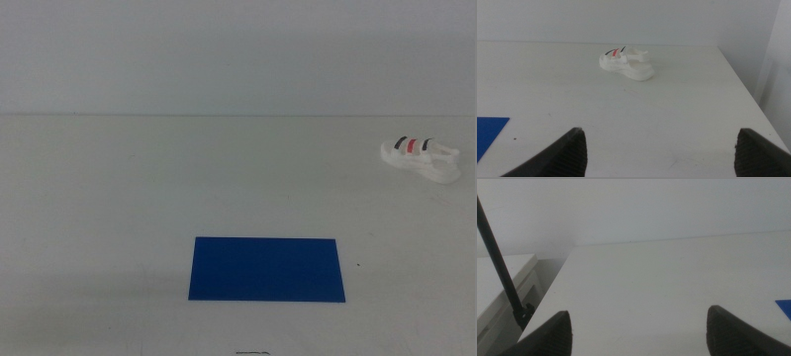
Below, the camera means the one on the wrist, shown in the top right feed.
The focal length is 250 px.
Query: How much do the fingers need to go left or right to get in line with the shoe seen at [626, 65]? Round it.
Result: 5 cm to the left, more or less.
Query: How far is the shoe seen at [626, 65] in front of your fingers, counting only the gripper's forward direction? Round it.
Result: Around 36 cm to go.
